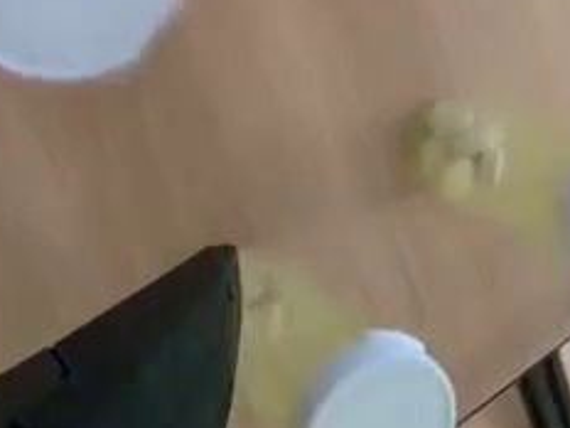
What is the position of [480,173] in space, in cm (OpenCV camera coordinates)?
(4.4, -0.9, 17.7)

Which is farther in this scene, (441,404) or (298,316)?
(298,316)

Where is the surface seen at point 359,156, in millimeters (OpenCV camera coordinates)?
(17, -13, 179)

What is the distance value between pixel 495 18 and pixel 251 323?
0.298ft

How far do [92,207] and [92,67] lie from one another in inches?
2.77

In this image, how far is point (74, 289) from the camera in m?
0.162

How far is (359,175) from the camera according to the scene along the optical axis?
0.591 ft

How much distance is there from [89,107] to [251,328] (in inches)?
2.37

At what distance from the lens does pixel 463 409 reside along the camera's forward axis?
21.1 cm

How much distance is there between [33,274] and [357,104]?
7.5 centimetres

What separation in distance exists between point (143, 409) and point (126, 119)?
91 mm

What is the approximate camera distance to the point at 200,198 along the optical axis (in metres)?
0.167

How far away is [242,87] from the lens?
6.42 inches

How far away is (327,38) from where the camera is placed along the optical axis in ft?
0.551

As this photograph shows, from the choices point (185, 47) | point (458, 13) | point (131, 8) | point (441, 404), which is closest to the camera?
point (131, 8)

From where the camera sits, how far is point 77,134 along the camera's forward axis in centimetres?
15.3

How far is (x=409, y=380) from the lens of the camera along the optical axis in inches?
4.75

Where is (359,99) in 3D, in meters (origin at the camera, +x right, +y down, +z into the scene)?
(0.017, -0.025, 0.175)

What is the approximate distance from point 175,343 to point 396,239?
0.113 metres

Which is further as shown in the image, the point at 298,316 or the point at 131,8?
the point at 298,316

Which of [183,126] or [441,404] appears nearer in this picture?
[441,404]

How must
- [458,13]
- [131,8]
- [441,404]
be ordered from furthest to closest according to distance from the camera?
1. [458,13]
2. [441,404]
3. [131,8]

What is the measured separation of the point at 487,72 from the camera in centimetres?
18.6
